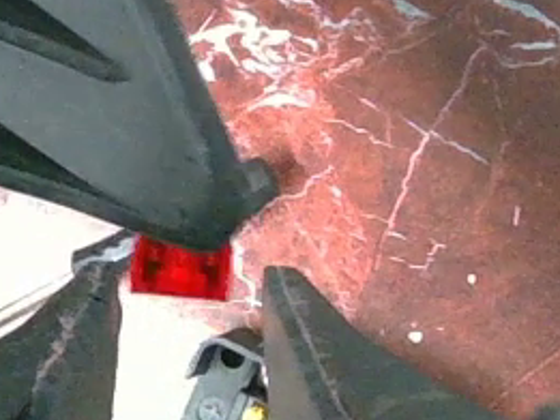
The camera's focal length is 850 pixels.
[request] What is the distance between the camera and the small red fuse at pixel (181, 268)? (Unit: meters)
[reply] 0.151 m
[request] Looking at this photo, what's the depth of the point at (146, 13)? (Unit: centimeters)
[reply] 12.3 cm
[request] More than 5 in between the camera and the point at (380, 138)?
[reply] yep
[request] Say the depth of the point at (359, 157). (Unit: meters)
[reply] 0.274 m
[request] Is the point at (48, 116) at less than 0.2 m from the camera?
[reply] yep
